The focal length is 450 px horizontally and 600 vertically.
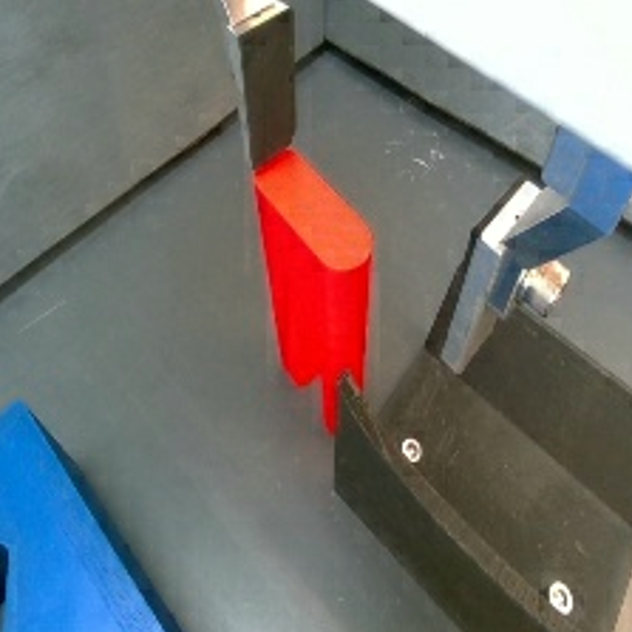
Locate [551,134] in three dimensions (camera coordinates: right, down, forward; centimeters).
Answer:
(16.1, -9.3, 29.9)

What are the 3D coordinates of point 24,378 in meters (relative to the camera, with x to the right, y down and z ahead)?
(-0.162, 0.026, 0.247)

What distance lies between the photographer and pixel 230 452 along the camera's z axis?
0.23m

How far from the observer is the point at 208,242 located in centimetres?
29.2

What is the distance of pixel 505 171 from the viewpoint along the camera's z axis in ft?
1.05

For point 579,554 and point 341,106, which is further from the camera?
point 341,106

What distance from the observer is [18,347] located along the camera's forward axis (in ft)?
0.84

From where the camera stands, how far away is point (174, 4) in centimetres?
31.9

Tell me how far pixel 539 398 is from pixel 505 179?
0.485ft

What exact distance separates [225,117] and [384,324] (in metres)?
0.18

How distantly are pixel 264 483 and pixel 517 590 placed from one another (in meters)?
0.12

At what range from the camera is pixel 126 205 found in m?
0.31

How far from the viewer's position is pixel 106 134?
0.976 feet

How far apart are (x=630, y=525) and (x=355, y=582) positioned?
0.13m

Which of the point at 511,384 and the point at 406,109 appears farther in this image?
the point at 406,109

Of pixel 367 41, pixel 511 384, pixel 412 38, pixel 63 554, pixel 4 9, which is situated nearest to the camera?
pixel 63 554

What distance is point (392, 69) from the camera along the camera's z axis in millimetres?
361

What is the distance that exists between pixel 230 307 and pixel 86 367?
3.28 inches

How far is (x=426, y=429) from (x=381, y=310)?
65 mm

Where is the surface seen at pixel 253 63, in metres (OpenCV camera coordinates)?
(-0.020, -0.062, 0.146)

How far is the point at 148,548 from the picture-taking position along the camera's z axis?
203 mm

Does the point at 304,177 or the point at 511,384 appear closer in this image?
the point at 304,177

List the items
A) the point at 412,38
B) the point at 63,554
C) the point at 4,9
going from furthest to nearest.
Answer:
the point at 412,38, the point at 4,9, the point at 63,554
